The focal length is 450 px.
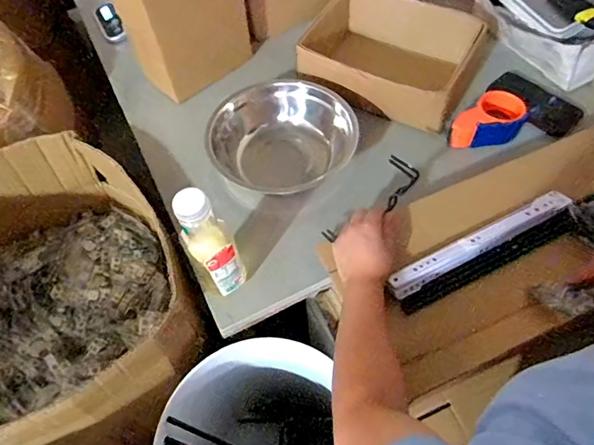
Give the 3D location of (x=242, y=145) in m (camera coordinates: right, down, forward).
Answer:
(-0.096, -0.135, 0.787)

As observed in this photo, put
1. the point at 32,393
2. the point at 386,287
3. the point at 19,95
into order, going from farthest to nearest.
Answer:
the point at 19,95 > the point at 32,393 > the point at 386,287

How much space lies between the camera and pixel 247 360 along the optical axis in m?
0.751

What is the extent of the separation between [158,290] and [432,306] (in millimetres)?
529

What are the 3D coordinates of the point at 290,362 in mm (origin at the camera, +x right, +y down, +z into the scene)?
(-10, 241, 770)

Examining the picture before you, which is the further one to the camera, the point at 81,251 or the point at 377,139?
the point at 81,251

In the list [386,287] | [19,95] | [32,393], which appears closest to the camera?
[386,287]

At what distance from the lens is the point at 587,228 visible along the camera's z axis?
2.048 feet

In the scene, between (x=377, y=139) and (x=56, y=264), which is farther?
(x=56, y=264)

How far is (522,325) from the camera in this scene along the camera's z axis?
575 mm

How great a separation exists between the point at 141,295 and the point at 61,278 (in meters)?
0.175

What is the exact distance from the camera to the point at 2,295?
849mm

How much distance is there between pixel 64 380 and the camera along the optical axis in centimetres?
74.1

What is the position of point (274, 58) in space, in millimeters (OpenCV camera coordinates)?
(-52, -382, 1047)

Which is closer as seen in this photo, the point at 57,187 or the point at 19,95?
the point at 19,95

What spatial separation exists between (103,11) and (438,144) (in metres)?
0.846

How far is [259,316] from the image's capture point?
67.2 cm

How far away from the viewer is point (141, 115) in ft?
2.905

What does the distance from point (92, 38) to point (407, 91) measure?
0.771 metres

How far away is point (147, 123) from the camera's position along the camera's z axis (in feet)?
2.857

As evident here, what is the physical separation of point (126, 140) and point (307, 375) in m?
0.547

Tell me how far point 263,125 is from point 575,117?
1.837 feet

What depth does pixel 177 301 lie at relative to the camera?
648 mm
